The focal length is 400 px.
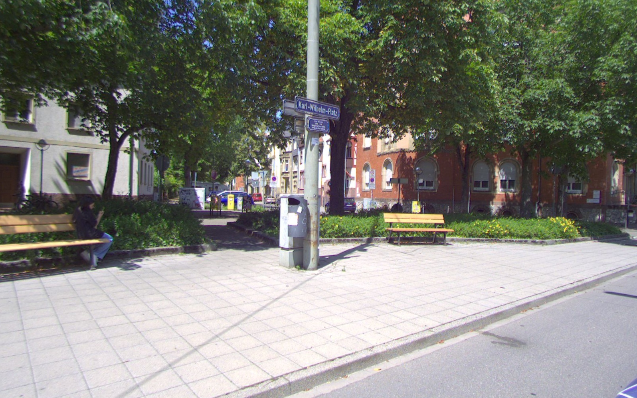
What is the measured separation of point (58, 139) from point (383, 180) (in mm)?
24435

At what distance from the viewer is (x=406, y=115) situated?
18.2 m

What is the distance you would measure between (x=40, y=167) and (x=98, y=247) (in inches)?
821

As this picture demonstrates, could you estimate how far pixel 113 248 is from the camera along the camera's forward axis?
7.27 meters

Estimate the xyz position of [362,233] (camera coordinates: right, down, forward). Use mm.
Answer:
(1256, 966, 11380)

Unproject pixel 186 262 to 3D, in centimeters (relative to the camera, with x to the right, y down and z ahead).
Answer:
(-233, 108, 700)

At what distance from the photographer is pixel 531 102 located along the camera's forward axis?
59.3ft

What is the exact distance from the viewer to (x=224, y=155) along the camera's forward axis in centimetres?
5000

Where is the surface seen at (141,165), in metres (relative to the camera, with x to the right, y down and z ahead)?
(-12.97, -2.37, 28.80)

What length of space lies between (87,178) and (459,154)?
25221 millimetres

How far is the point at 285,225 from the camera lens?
7359 millimetres

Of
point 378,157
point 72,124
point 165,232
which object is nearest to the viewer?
point 165,232

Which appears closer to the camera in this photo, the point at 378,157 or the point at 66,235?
the point at 66,235

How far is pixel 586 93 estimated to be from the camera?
19.0 meters

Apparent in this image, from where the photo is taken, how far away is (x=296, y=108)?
6889 mm

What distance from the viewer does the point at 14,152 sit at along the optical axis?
22401 millimetres

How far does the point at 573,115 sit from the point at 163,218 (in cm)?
1570

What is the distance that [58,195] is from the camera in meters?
23.5

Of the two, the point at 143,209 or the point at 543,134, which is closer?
the point at 143,209

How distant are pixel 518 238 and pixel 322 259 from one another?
779cm

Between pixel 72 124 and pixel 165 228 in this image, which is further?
pixel 72 124

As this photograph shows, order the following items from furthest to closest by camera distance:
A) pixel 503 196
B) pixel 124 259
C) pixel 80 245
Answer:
pixel 503 196, pixel 124 259, pixel 80 245

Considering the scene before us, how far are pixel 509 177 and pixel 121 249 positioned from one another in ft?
103
